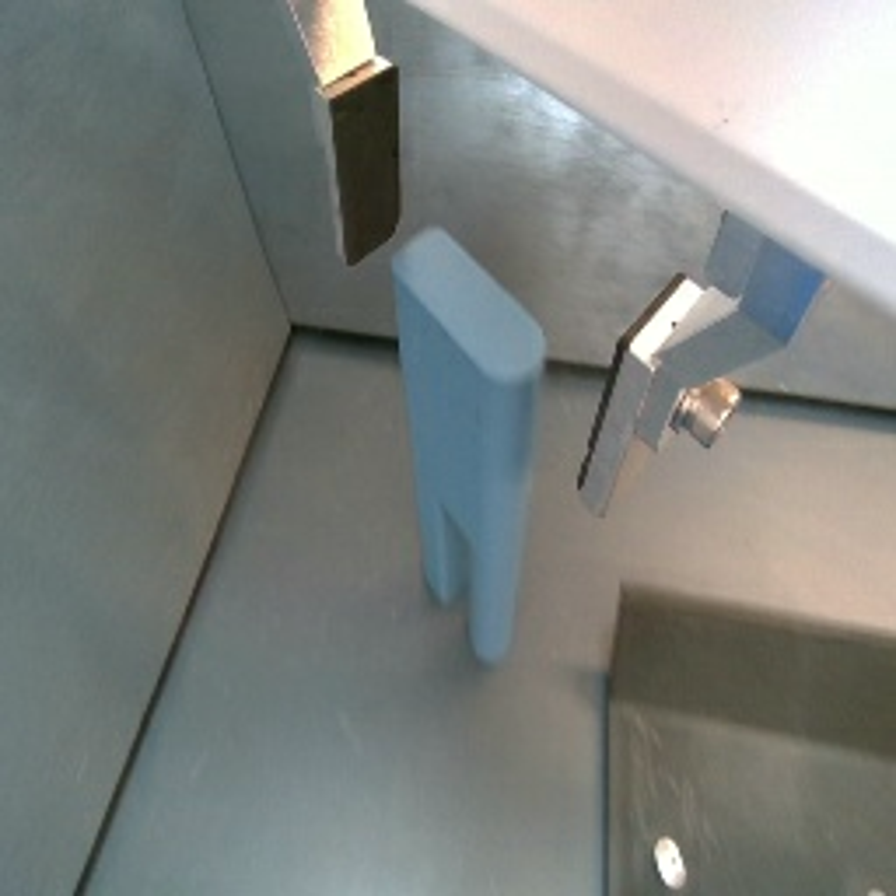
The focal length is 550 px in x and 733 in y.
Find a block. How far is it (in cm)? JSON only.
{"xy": [470, 358], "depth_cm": 14.3}
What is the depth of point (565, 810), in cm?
22.9
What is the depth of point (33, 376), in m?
0.243
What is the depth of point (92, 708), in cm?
23.3
